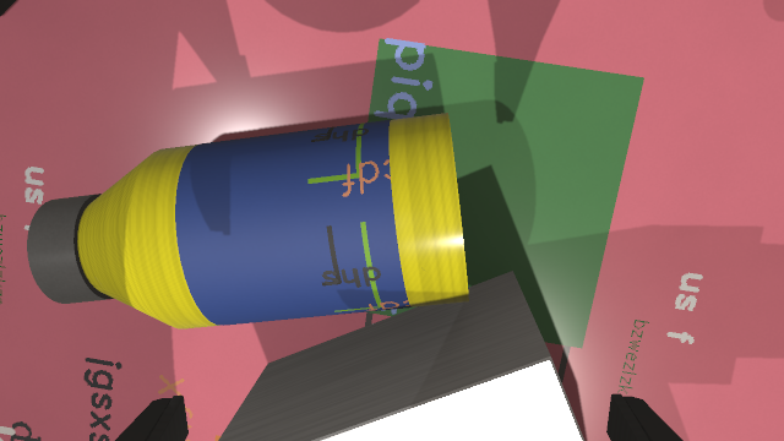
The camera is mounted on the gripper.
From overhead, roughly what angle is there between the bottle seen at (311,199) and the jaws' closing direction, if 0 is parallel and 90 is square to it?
7 degrees

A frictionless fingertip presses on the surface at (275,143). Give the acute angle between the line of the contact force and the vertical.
68 degrees

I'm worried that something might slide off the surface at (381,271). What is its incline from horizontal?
21 degrees

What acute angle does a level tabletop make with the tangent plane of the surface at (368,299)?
44 degrees

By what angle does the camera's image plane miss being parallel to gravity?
78 degrees

